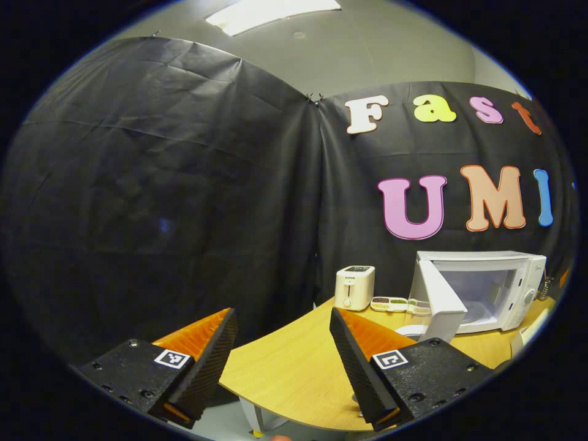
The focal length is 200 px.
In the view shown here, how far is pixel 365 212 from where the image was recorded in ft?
2.874

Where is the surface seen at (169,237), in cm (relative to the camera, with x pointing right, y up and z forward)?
(-31.5, -4.9, 42.3)

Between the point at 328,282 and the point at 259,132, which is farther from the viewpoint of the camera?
the point at 328,282

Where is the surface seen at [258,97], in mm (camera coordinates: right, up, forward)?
(-150, 622, 703)

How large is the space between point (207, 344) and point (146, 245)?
0.427 m

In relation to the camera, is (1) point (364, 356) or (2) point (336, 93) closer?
(1) point (364, 356)

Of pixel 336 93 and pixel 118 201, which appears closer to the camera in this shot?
pixel 118 201

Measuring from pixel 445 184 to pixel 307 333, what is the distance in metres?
0.811

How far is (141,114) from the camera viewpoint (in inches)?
13.41

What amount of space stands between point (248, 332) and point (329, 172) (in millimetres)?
914

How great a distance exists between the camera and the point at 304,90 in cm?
116.7

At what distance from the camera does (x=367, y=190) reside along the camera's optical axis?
880 mm

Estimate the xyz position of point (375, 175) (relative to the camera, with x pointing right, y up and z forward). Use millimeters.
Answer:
(392, 244, 859)

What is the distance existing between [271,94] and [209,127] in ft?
1.536

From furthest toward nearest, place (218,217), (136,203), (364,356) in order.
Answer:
(218,217) > (136,203) > (364,356)

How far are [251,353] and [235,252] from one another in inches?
13.46

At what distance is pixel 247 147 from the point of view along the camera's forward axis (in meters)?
0.648

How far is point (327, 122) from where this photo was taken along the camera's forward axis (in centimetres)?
108.4

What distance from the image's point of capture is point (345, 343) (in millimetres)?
91

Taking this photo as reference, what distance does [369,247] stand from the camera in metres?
0.850

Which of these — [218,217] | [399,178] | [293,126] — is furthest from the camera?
[293,126]

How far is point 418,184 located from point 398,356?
860 millimetres

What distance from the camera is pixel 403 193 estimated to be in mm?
762
